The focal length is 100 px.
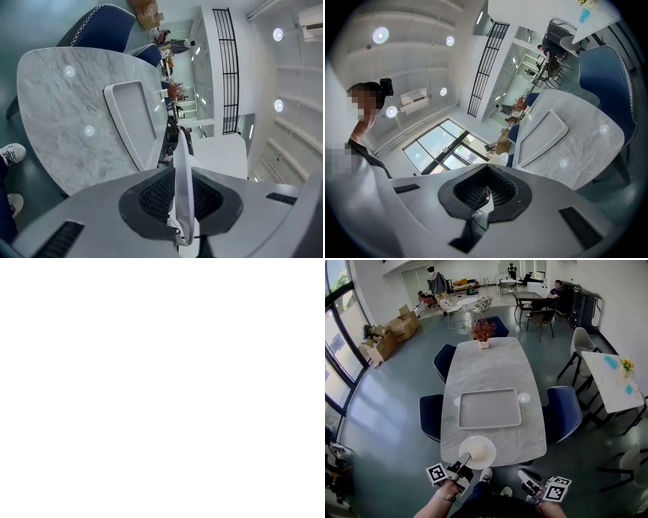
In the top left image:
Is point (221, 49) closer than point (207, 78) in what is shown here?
Yes

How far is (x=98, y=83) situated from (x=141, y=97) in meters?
0.274

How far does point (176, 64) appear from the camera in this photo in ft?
17.271

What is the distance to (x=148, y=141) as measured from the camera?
54.0 cm

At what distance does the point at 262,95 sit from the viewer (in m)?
2.827

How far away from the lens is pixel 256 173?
4.249m

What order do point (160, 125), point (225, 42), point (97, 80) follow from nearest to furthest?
1. point (97, 80)
2. point (160, 125)
3. point (225, 42)

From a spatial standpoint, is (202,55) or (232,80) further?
(202,55)

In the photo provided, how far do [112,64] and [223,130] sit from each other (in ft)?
16.715

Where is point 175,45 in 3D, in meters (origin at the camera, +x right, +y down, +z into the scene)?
(0.409, -2.959, 2.669)

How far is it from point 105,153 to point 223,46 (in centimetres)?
473.8

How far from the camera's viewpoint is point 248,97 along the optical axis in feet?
10.269

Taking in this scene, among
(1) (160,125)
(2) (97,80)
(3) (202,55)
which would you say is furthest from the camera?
(3) (202,55)

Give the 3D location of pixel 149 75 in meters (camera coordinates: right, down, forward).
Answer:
(-0.102, -0.409, 0.691)

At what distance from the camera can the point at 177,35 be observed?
3955 millimetres

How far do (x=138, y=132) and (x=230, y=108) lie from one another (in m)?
4.631

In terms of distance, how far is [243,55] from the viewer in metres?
2.369

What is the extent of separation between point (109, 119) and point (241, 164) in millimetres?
3819

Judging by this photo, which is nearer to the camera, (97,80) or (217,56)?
(97,80)

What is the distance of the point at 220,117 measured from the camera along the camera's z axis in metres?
3.897

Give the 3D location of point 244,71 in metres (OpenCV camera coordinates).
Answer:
(3.413, -2.365, 2.676)

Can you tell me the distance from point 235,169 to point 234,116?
257.0 centimetres

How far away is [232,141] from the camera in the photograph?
11.356 ft
